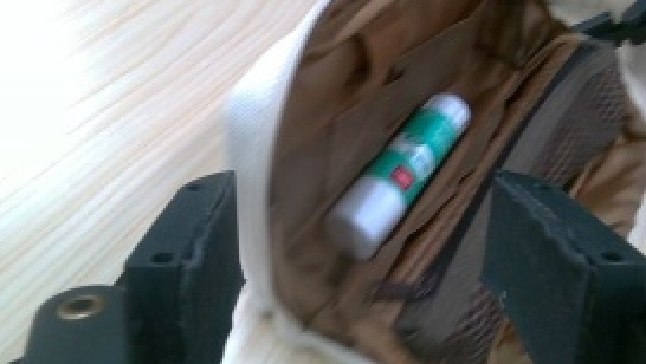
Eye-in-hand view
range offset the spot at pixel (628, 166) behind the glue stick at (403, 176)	34 mm.
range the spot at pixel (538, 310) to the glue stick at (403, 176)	139 mm.
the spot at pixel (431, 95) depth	252 mm.
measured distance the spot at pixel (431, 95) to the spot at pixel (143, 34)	180 mm.
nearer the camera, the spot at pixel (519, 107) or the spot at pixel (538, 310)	The spot at pixel (538, 310).
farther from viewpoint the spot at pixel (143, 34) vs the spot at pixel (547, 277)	The spot at pixel (143, 34).
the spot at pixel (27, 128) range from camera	256 mm.
